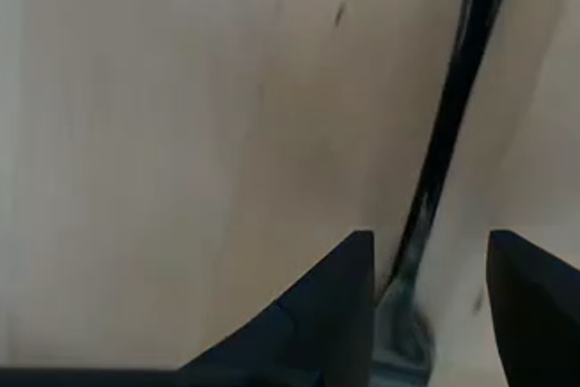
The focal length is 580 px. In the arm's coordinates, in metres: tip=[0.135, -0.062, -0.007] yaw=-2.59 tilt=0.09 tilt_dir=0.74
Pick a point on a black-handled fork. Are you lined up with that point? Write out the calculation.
Black-handled fork: at (469, 77)
Going straight down, the gripper lands at: (428, 231)
Offset right in the picture ≈ 0.007 m
Offset up in the picture ≈ 0.032 m
Picture right, in the arm's axes = (cos(yaw), sin(yaw)) = (cos(-2.59), sin(-2.59)) = (-0.852, -0.524)
Picture up, in the arm's axes = (-sin(yaw), cos(yaw)) = (0.524, -0.852)
Move = offset right · picture right + offset up · picture up = 0.007 · (-0.852, -0.524) + 0.032 · (0.524, -0.852) = (0.011, -0.031) m
New position = tip + move = (0.135, -0.062) + (0.011, -0.031) = (0.146, -0.093) m
Length of the move = √(0.011² + (-0.031)²) = 0.033 m
Lined up (within 0.02 m)? 0.033 ≥ 0.02, so no
